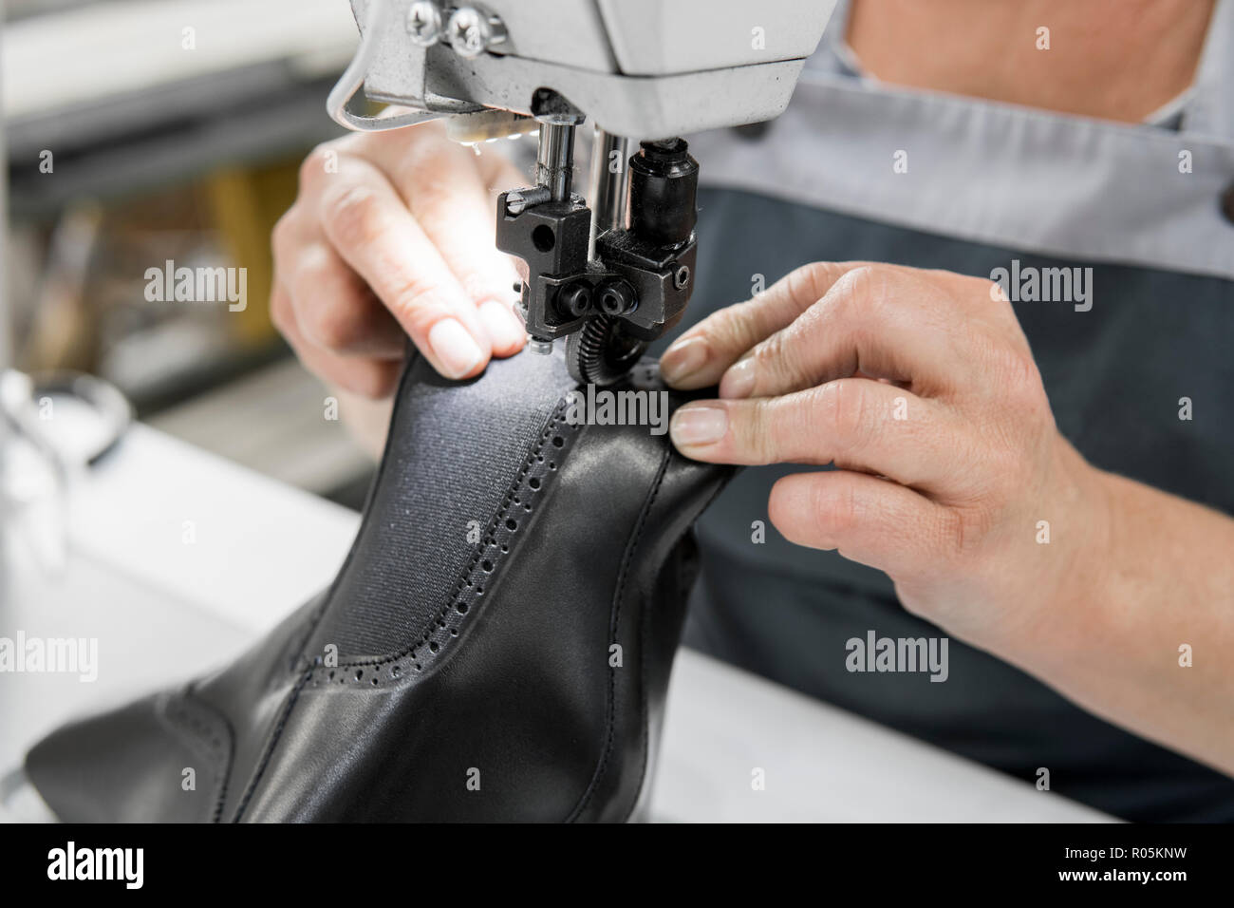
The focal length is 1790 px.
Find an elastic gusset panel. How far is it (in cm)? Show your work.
Location: (435, 500)
Endpoints: (341, 660), (523, 353)
Apparent size = √((523 - 341)² + (660 - 353)²) = 357 px
Real size ≈ 9.6 cm
Distance = focal length × real size / apparent size = 1790 × 9.6 / 357 = 48.1 cm
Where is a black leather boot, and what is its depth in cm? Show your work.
Location: (440, 635)
Endpoints: (61, 818), (717, 467)
Apparent size = √((717 - 61)² + (818 - 467)²) = 744 px
Real size ≈ 19.7 cm
Distance = focal length × real size / apparent size = 1790 × 19.7 / 744 = 47.4 cm
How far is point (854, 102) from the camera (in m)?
0.643
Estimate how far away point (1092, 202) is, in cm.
60.4
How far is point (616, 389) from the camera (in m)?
0.479
